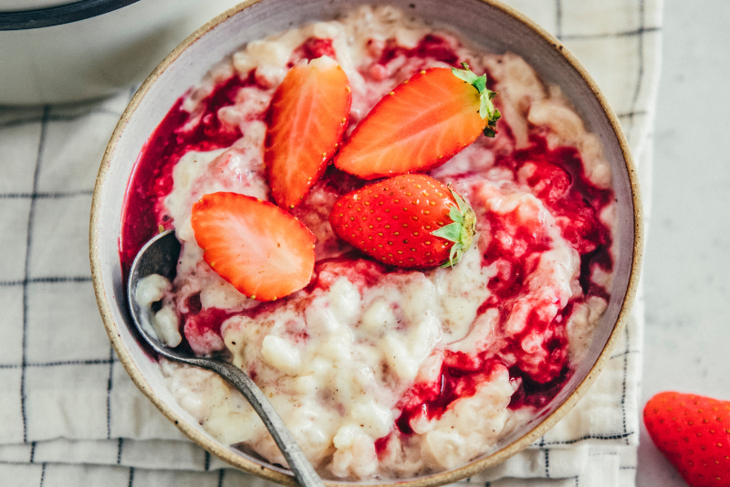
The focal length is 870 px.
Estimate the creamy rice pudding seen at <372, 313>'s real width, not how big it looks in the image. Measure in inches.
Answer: Roughly 5.2in.
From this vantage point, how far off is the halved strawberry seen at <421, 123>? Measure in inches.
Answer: Roughly 9.5in from the viewpoint.
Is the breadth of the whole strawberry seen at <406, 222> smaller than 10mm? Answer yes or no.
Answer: no
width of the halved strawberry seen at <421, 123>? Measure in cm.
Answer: Looks like 2.5cm.
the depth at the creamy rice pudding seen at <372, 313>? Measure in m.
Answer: 0.231m or so.
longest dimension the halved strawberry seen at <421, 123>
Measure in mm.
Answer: Roughly 47mm at its longest.
